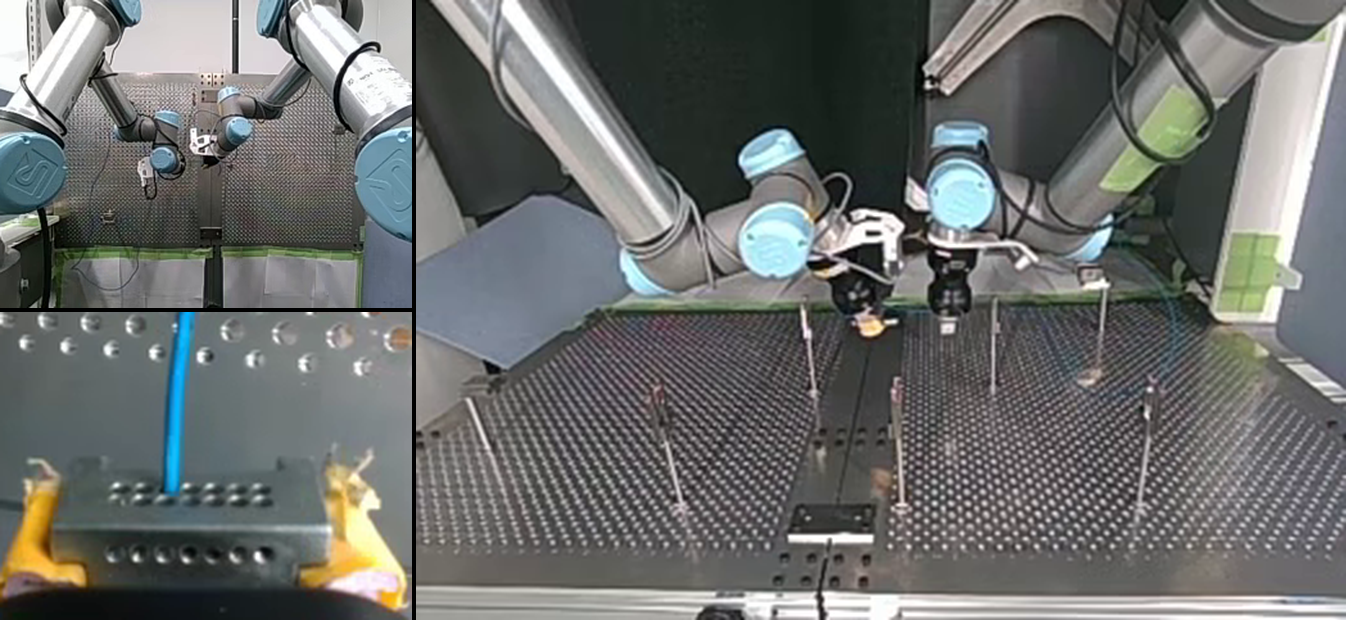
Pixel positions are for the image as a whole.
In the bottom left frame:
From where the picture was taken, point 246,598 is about 8.6 cm away.
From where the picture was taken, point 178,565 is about 11.8 cm away.
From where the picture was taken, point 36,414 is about 31.7 cm away.
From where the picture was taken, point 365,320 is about 26.7 cm away.
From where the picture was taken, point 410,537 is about 27.0 cm away.
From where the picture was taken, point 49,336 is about 31.1 cm away.
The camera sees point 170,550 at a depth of 11.7 cm.
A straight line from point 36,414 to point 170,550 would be 21.3 cm long.
